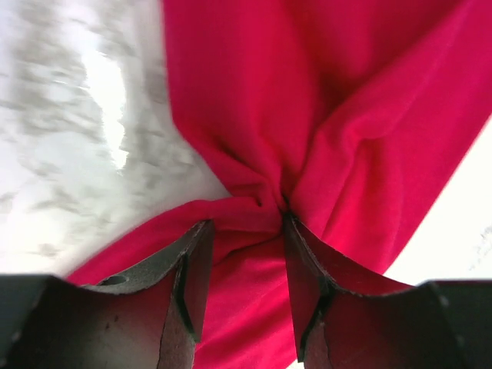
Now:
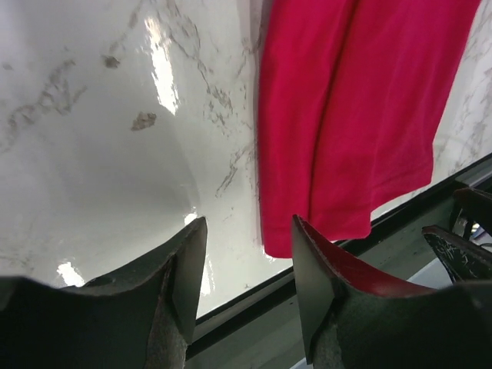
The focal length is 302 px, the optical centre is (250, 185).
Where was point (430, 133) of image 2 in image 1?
hidden
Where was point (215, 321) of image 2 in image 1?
out of view
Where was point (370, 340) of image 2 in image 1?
on the gripper
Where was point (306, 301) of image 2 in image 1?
on the gripper
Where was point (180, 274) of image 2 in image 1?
on the gripper
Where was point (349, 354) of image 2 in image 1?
on the gripper
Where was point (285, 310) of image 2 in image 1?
out of view
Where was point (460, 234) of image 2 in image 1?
out of view
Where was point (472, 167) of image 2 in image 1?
out of view
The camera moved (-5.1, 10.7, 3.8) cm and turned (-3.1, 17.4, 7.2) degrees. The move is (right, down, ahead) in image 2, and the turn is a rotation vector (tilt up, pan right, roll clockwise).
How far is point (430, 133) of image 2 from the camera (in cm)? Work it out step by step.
Same point in image 1: hidden, so can't triangulate
Depth by eye ≈ 24.1 cm
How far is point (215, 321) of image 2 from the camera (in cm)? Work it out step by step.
Same point in image 1: out of view, so can't triangulate
Depth by eye ≈ 21.6 cm
